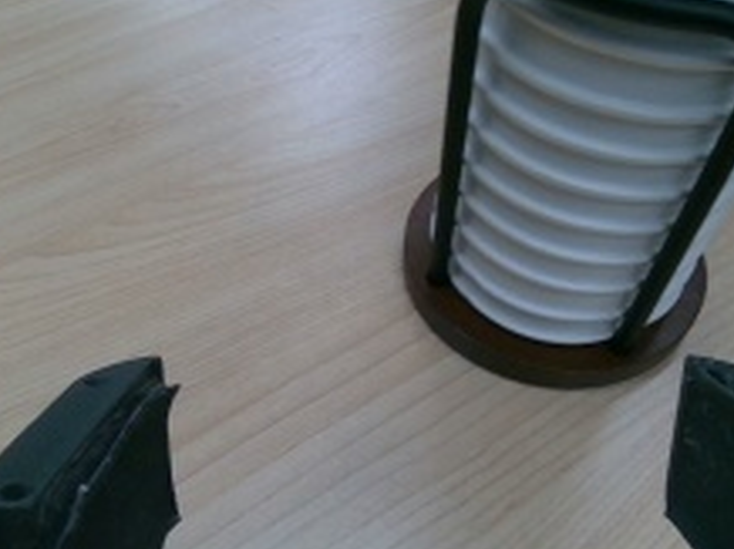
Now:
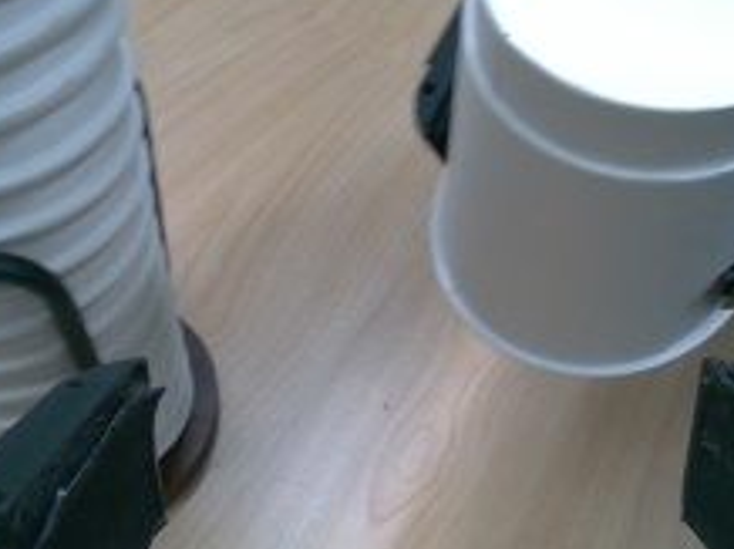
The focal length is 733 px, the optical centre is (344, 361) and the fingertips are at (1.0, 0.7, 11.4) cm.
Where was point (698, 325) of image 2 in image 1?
out of view
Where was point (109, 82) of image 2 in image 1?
out of view
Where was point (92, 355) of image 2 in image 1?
[728, 168]
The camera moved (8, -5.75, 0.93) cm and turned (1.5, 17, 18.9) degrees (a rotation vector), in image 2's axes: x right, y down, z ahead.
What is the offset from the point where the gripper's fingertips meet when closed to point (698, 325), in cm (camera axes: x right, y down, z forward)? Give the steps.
In image 1: out of view, so can't triangulate
Depth ≈ 17.2 cm
Right of the camera = (x - centre x) * depth / focal length = (698 - 344) * 17.2 / 733 = 8.3 cm
Down from the camera = (y - centre y) * depth / focal length = (325 - 361) * 17.2 / 733 = -0.8 cm
Offset = (right, down, depth) - fingertips = (8.3, -0.8, 17.2) - (1.0, 0.7, 11.4) = (7.3, -1.5, 5.8) cm
Between the fingers? no
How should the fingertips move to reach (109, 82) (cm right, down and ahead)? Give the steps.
In image 1: out of view, so can't triangulate
Depth ≈ 15.3 cm
Right of the camera = (x - centre x) * depth / focal length = (109 - 344) * 15.3 / 733 = -4.9 cm
Down from the camera = (y - centre y) * depth / focal length = (82 - 361) * 15.3 / 733 = -5.8 cm
Offset = (right, down, depth) - fingertips = (-4.9, -5.8, 15.3) - (1.0, 0.7, 11.4) = (-5.9, -6.5, 3.9) cm
Between the fingers? no
